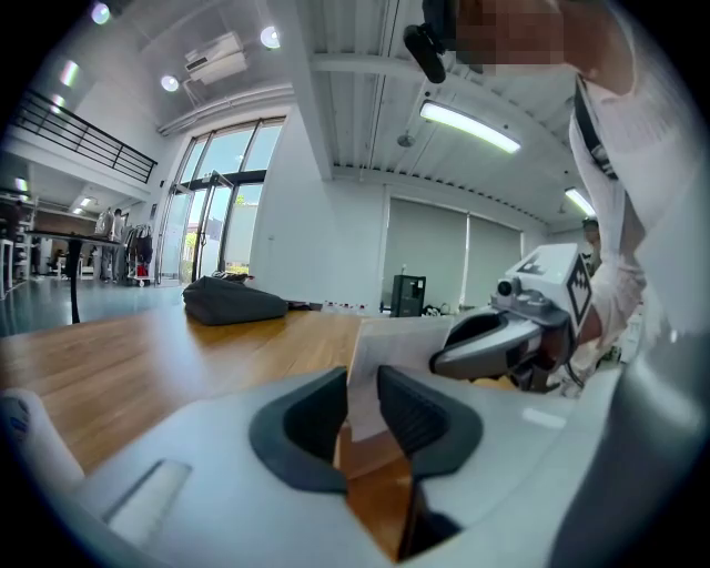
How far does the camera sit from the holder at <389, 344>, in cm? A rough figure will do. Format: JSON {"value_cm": 11}
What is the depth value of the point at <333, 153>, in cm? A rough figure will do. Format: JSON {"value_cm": 226}
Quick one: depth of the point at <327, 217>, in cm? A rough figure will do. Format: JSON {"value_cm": 271}
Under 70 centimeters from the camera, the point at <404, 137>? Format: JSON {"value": false}
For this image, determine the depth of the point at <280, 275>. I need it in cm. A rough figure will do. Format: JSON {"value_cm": 272}
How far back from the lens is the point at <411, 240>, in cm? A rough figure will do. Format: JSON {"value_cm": 287}
